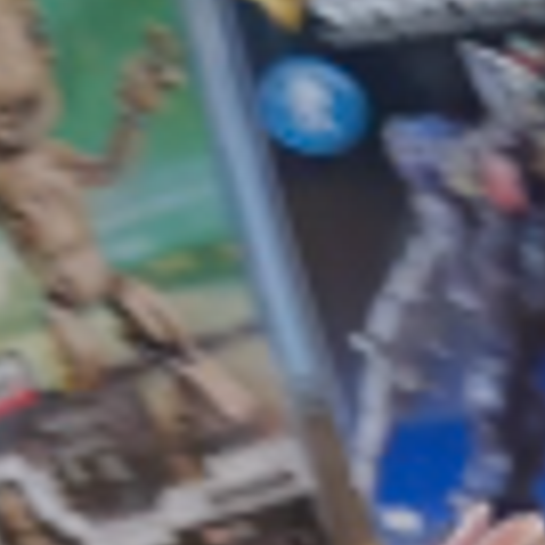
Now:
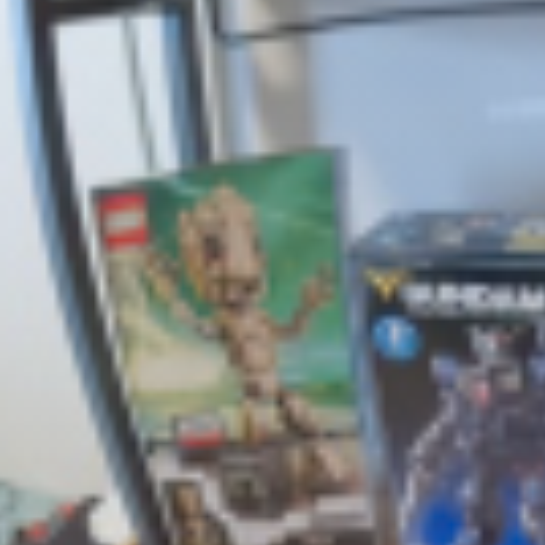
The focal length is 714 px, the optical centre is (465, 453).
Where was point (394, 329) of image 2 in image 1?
[306, 87]
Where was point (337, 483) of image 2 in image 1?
[238, 427]
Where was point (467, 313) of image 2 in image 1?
[462, 16]
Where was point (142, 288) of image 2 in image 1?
out of view
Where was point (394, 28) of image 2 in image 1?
out of view
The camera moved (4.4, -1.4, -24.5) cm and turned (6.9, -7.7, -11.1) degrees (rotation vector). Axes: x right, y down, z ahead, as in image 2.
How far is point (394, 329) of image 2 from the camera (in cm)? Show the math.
In image 1: (306, 87)
Lens distortion: too large to triangulate
Estimated depth ≈ 45.9 cm
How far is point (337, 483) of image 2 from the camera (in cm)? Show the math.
In image 1: (238, 427)
Lens distortion: too large to triangulate
Estimated depth ≈ 57.3 cm
